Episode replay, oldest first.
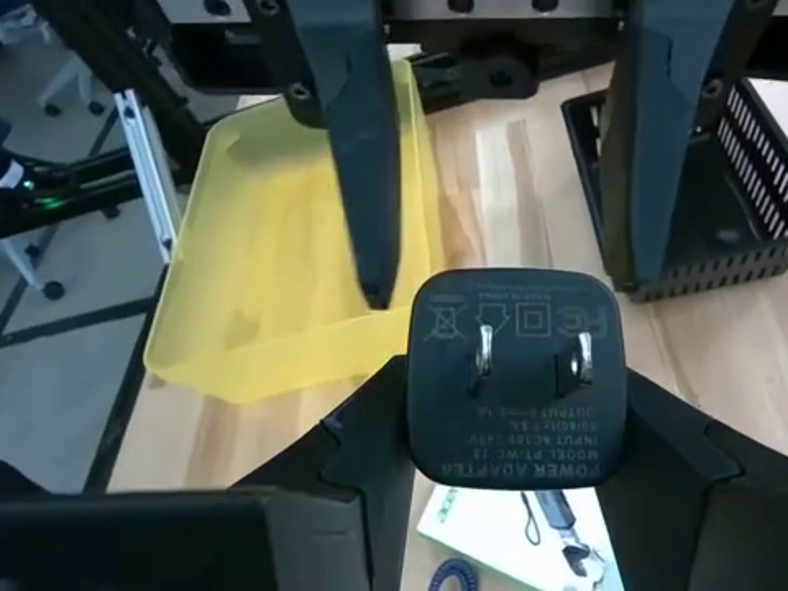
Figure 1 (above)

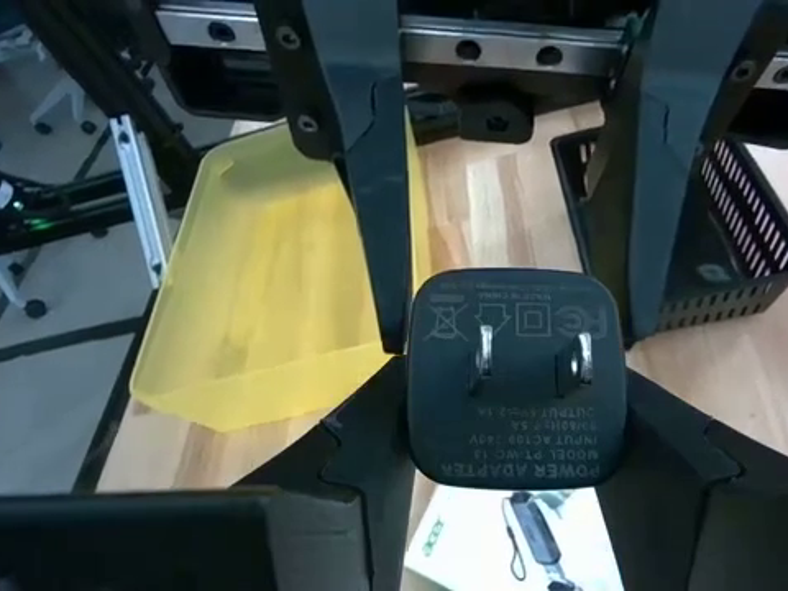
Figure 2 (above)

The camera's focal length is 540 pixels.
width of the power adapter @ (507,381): 3.1 centimeters.
